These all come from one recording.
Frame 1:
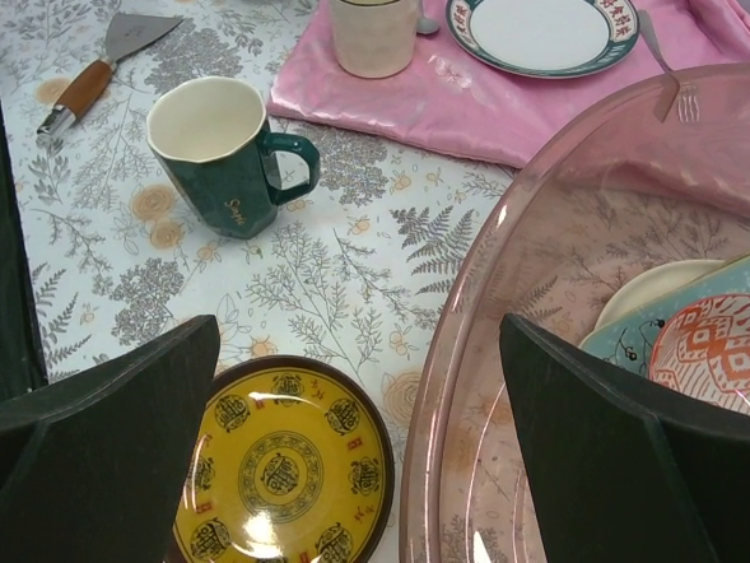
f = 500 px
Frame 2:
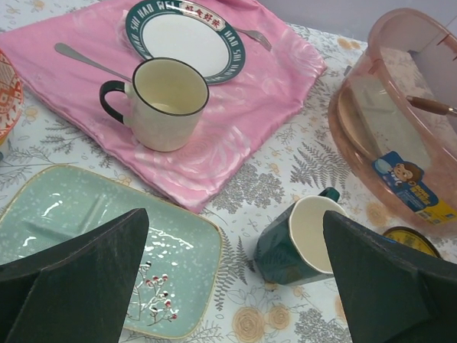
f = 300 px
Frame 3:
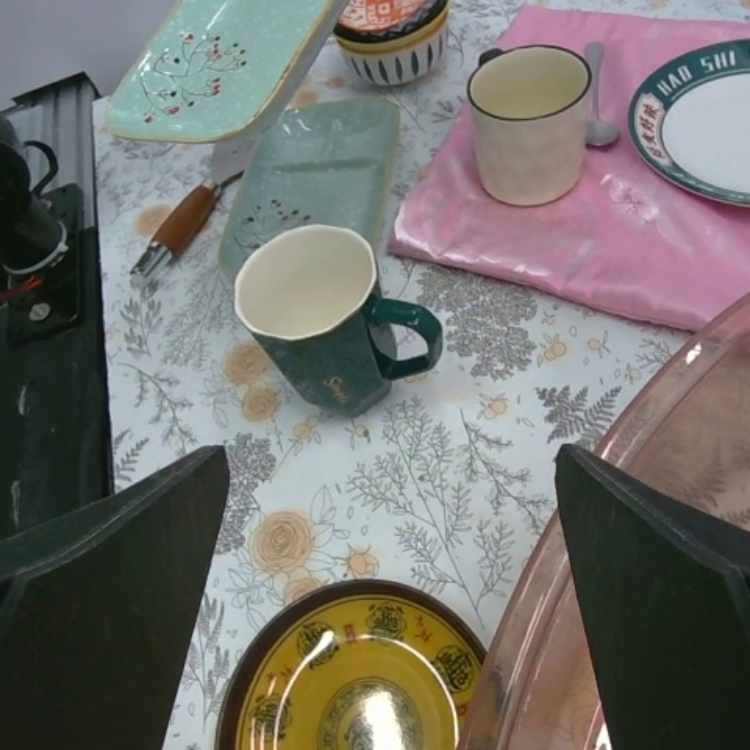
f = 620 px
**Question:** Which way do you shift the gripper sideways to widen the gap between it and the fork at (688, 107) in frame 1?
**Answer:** left

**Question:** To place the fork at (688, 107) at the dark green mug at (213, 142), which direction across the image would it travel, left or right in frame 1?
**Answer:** left

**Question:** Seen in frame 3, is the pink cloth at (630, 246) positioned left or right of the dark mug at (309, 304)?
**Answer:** right

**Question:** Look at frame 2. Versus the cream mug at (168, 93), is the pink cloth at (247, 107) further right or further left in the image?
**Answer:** right

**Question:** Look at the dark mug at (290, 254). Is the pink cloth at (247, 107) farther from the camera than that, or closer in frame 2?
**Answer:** farther

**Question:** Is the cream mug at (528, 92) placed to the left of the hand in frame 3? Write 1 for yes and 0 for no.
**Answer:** 0

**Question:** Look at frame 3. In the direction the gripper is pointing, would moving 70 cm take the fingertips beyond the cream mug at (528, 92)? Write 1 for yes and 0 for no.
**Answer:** 1

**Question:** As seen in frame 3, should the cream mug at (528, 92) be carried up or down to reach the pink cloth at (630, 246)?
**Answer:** down

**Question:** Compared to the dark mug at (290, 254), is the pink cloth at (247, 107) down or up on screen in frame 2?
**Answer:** up

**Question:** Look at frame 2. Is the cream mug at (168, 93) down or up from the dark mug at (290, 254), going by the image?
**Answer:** up

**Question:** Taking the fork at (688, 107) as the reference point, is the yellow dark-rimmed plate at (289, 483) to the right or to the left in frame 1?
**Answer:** left

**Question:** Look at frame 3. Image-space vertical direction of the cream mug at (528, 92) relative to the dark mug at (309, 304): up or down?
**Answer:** up

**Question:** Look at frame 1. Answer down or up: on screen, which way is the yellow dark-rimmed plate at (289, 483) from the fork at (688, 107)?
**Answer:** down

